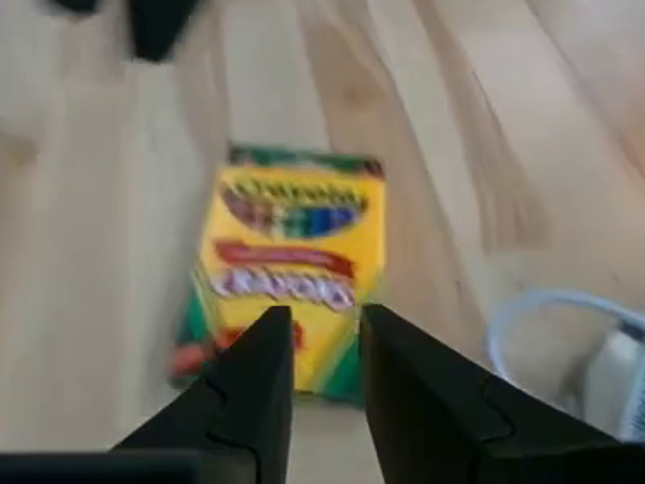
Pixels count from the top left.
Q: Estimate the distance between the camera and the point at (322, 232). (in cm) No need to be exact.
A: Measured from the camera, the point at (322, 232) is 22 cm away.
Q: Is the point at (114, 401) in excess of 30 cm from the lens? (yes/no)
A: no
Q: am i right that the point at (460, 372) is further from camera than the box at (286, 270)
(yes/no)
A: no
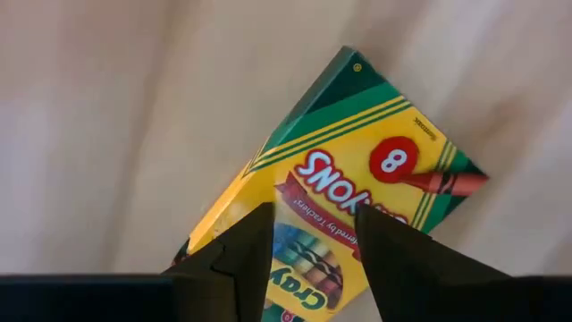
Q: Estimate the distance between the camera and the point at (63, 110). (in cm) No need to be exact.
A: Measured from the camera, the point at (63, 110) is 9 cm away.
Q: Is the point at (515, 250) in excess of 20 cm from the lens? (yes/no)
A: no
